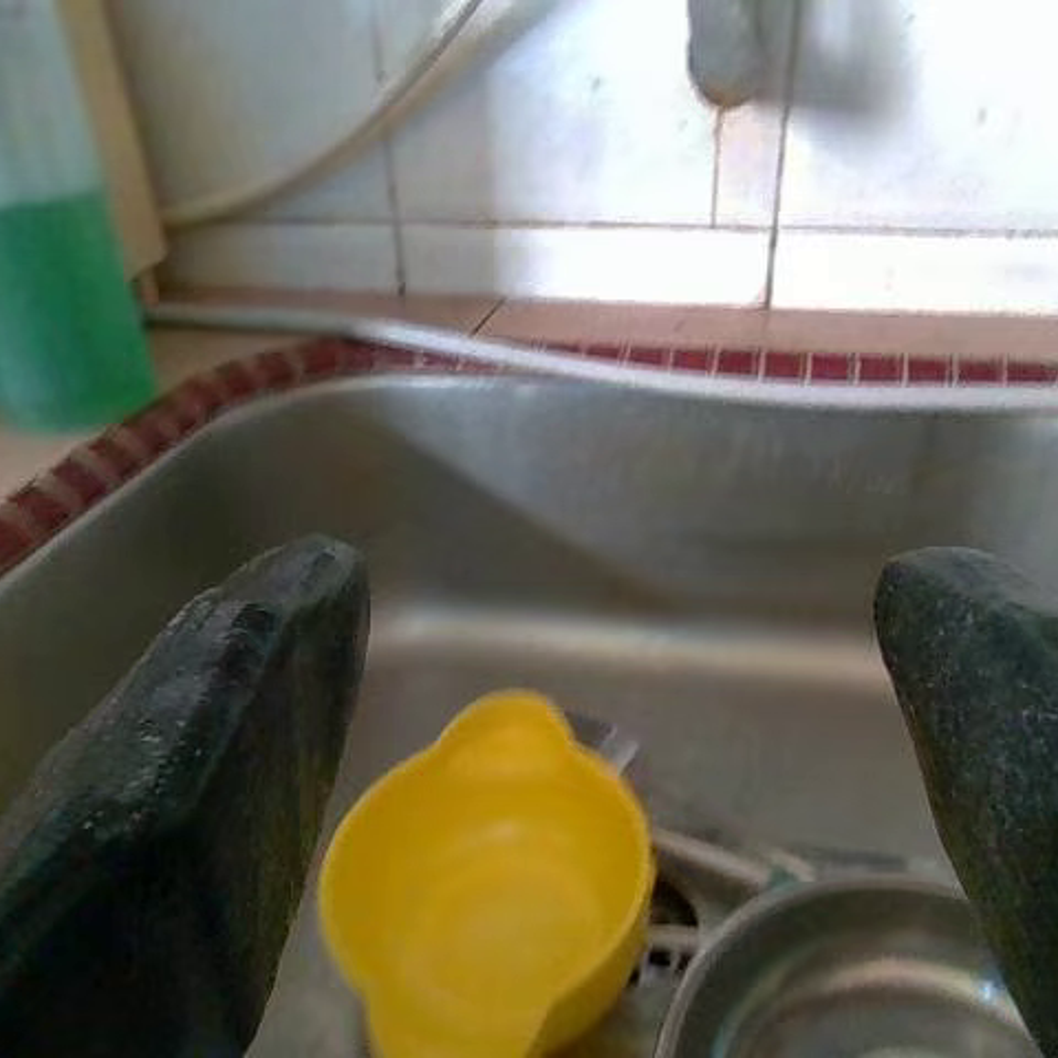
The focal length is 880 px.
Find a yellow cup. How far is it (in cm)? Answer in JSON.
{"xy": [488, 884], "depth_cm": 29.7}
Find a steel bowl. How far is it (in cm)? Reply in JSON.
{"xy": [858, 992], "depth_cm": 27.6}
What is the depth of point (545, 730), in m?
0.321
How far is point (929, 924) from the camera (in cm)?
28.0
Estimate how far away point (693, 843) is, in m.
0.335
